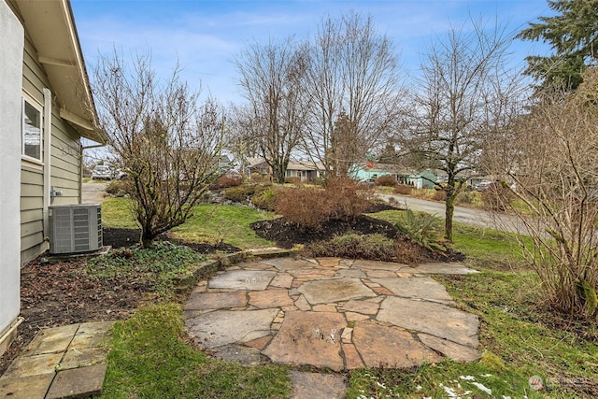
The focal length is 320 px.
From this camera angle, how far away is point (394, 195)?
2192 centimetres

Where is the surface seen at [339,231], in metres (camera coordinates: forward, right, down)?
(6.95, 0.88, 0.69)

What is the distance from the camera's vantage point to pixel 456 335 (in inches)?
103

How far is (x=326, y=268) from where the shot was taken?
4.83m

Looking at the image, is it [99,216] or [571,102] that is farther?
[99,216]

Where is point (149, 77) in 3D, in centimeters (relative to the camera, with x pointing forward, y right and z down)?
(459, -215, -176)

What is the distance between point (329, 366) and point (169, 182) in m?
3.61

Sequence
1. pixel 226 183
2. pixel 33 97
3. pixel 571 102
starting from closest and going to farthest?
pixel 571 102, pixel 33 97, pixel 226 183

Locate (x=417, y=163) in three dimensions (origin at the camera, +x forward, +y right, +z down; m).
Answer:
(6.89, 2.55, -0.79)

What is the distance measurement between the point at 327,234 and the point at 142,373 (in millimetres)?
5104

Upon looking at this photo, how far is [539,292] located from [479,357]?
5.29ft

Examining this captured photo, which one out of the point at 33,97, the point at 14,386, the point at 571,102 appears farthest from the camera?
the point at 33,97

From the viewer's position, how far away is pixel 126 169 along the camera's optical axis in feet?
13.7

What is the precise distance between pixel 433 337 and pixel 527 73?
5599 millimetres

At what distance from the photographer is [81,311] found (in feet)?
9.31

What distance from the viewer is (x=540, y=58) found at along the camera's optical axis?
23.2 ft

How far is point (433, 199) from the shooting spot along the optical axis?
19828 millimetres

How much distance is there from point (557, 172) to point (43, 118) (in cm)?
676

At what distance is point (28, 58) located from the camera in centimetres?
436

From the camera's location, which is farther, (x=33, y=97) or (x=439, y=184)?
(x=439, y=184)

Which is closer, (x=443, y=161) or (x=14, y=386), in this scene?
(x=14, y=386)

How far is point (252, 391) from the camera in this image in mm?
1826

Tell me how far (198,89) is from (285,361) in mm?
4336
